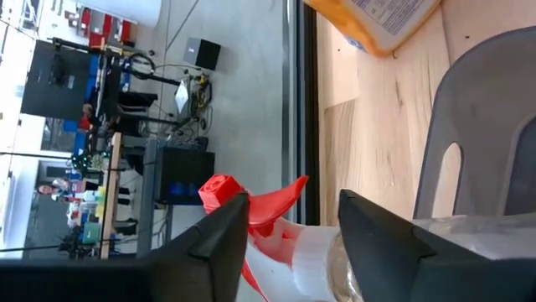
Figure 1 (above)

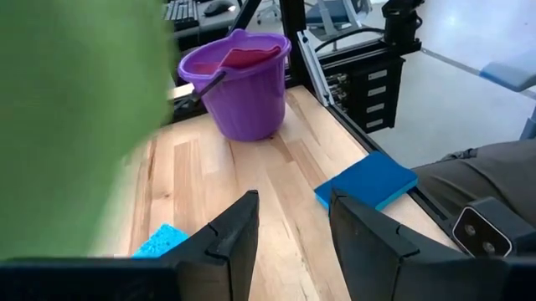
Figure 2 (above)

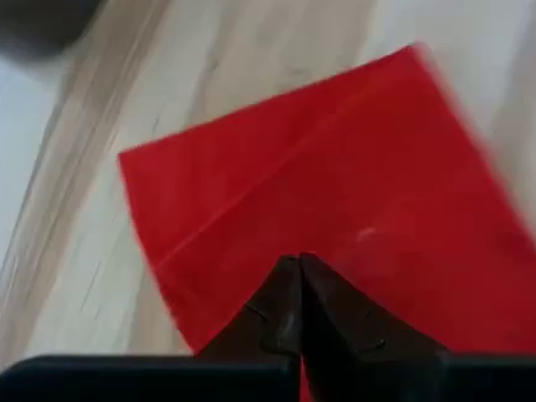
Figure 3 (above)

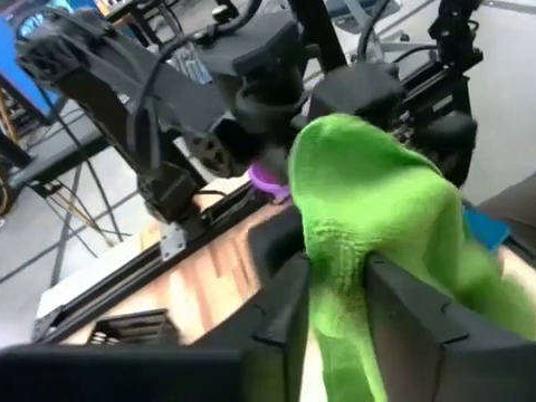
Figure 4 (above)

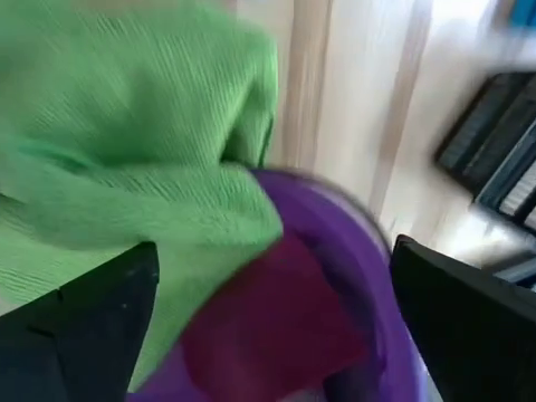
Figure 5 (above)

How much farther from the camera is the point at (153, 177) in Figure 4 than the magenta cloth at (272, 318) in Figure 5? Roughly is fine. 0.4 meters.
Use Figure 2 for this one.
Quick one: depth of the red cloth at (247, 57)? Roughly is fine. Approximately 0.4 meters.
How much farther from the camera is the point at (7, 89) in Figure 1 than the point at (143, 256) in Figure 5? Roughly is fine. 3.5 meters.
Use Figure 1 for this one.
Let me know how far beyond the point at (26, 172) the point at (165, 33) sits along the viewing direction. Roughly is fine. Approximately 1.3 meters.
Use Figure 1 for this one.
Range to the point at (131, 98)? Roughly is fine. Approximately 3.7 meters.
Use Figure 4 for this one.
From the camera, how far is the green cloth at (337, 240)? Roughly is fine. Approximately 0.1 meters.
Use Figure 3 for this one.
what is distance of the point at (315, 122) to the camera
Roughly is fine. Approximately 0.1 meters.
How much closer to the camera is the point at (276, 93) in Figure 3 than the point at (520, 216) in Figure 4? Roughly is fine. 0.5 meters.
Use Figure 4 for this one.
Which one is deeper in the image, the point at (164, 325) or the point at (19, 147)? The point at (19, 147).
